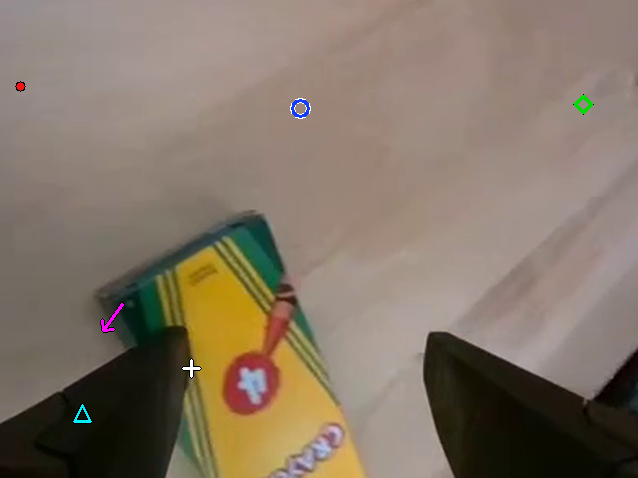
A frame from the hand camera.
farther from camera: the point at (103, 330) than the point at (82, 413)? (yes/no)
yes
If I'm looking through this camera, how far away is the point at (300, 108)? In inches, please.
Looks like 5.2 inches.
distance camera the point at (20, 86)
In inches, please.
3.7 inches, roughly.
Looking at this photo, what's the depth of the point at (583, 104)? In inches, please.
Somewhere near 8.3 inches.
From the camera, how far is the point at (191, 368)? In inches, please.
The camera is 4.4 inches from the point at (191, 368).
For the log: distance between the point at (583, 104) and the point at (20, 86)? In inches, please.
Best guess: 7.6 inches.
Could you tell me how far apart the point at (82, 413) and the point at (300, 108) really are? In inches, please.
About 3.6 inches, straight-line.
